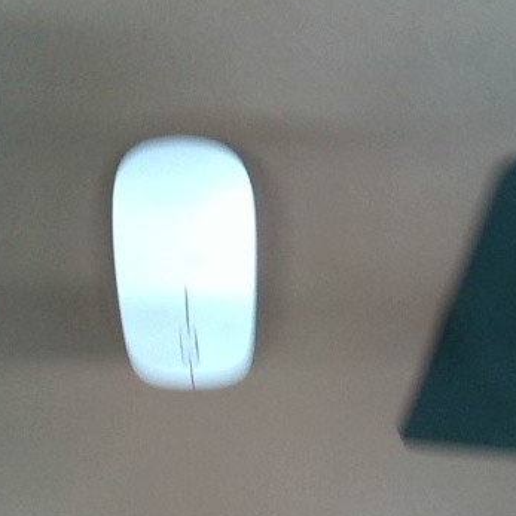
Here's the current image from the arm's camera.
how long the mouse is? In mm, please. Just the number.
118
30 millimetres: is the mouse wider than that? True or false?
True.
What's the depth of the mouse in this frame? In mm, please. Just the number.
249
